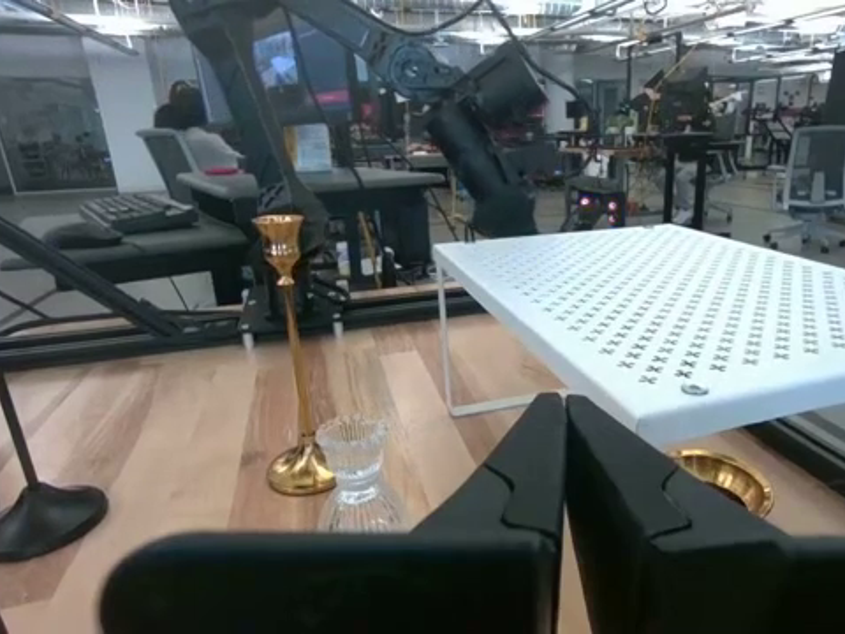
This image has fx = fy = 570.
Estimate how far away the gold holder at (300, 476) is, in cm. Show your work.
Physical size ~ 19.4 cm
Edges: (287, 216), (302, 494)
Size in pixels = sqrt((302 - 287)**2 + (494 - 216)**2) = 278 px
Depth = focal length * physical size / size in pixels = 570 * 19.4 / 278 = 39.8 cm
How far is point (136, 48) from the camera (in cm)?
357.3
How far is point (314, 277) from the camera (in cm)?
73.0
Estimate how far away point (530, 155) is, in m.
0.621
